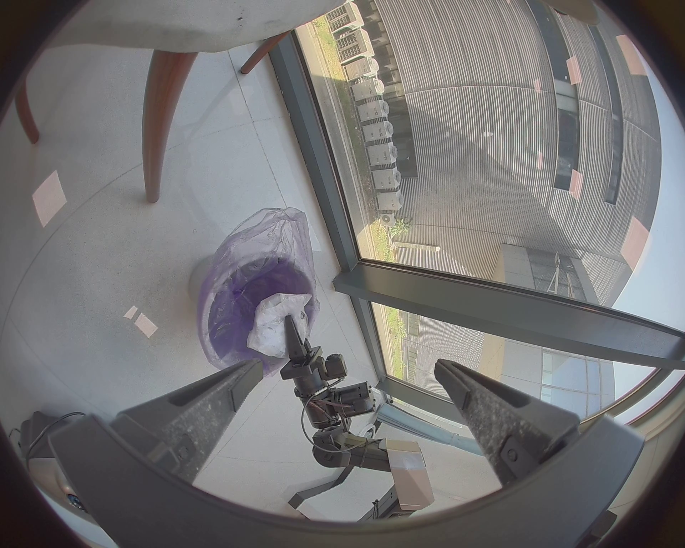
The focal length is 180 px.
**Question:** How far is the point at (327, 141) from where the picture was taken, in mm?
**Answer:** ~536 mm

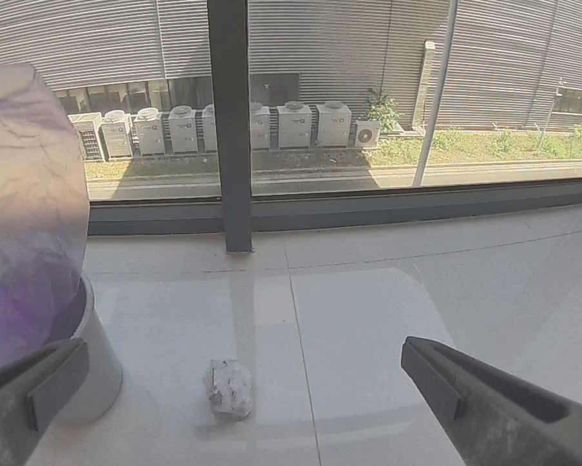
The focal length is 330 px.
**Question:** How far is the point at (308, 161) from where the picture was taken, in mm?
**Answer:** ~881 mm

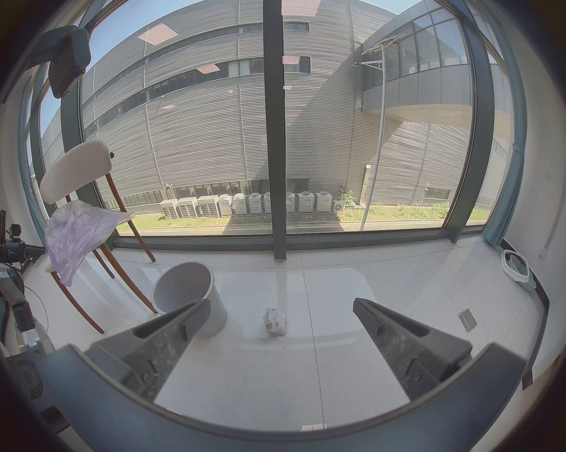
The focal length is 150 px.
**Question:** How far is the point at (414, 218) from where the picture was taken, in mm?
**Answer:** ~878 mm

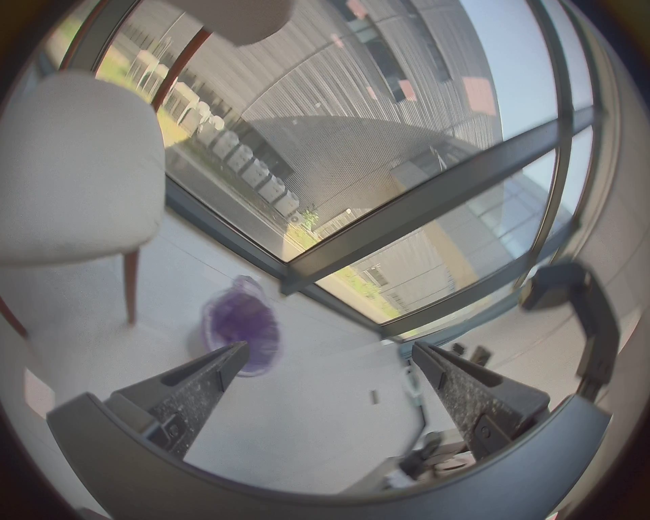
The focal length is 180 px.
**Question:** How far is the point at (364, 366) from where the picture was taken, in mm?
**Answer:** ~1284 mm

